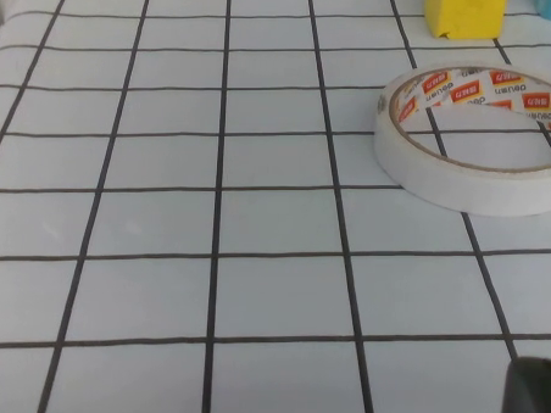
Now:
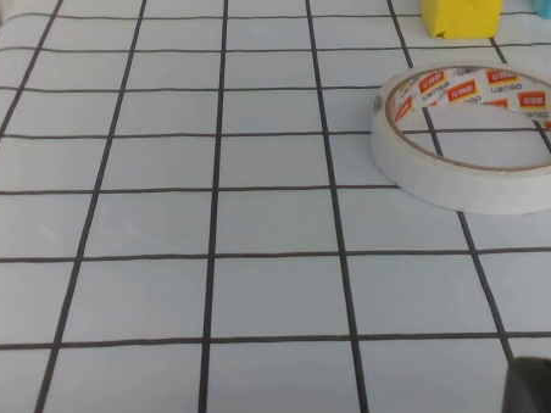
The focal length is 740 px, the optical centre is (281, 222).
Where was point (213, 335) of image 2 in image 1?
[217, 335]
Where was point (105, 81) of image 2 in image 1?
[108, 79]
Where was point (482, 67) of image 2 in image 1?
[486, 68]
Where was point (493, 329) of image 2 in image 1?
[498, 331]
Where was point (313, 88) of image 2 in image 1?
[317, 88]
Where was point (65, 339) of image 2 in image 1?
[68, 338]
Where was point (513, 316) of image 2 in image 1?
[518, 317]
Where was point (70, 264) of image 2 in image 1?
[73, 263]
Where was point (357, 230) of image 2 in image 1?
[361, 231]
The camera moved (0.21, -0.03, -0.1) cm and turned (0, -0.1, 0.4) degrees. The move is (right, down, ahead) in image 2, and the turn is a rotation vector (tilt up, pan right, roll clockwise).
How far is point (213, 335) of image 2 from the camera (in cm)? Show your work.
Match in image 1: (217, 335)
Lens distortion: small
With the camera's turn undone = (217, 335) rotated by (0, 0.1, -0.4) degrees = (219, 335)
Disparity in x = 219 - 213 = 6 px, too small to triangulate
Depth: about 25.4 cm
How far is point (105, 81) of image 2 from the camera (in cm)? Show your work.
Match in image 1: (108, 79)
Lens distortion: small
With the camera's turn undone = (108, 79) rotated by (0, 0.1, -0.4) degrees = (108, 80)
Disparity in x = 108 - 105 = 3 px, too small to triangulate
Depth: about 39.2 cm
